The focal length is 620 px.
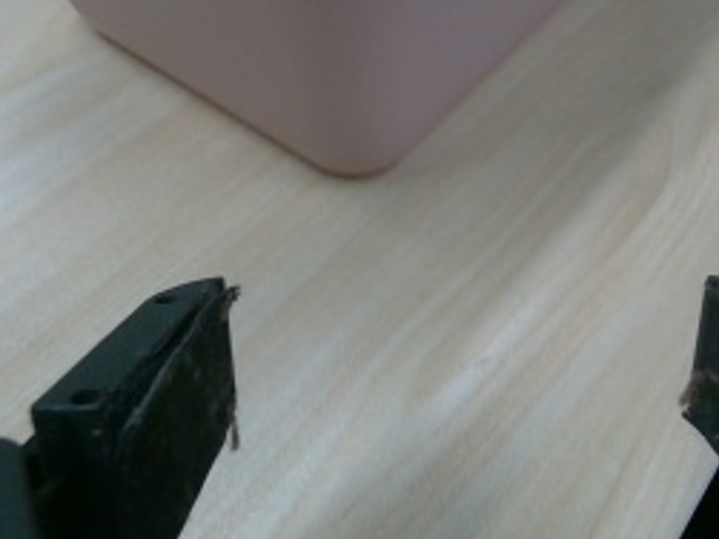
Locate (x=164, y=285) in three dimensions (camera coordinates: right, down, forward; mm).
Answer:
(-53, 4, 175)

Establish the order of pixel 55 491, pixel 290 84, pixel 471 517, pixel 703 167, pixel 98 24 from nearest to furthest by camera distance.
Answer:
pixel 55 491
pixel 471 517
pixel 290 84
pixel 703 167
pixel 98 24

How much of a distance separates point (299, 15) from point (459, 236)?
2.95 inches

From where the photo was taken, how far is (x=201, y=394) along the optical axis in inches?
3.41

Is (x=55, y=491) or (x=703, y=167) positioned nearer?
(x=55, y=491)

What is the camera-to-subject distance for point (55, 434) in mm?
67

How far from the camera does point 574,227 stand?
181 mm

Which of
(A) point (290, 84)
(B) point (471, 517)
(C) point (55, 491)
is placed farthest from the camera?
(A) point (290, 84)

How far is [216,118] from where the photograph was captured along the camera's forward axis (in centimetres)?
20.9

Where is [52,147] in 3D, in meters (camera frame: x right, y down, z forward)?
(-0.097, -0.039, 0.205)

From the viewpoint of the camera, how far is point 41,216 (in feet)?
0.623

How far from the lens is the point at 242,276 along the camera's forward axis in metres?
0.176

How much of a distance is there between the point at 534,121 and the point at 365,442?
0.122 m

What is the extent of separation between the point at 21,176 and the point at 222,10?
8.6 cm

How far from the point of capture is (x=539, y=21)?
0.228m

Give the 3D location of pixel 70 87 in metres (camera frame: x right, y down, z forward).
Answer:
(-0.099, -0.063, 0.220)

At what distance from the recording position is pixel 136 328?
8.3 cm

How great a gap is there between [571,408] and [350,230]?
0.259 ft

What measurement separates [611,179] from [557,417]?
0.083 meters

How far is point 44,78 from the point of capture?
22.3 cm

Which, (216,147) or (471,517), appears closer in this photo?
(471,517)

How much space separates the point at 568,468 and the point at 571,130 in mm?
113

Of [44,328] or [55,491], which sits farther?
[44,328]
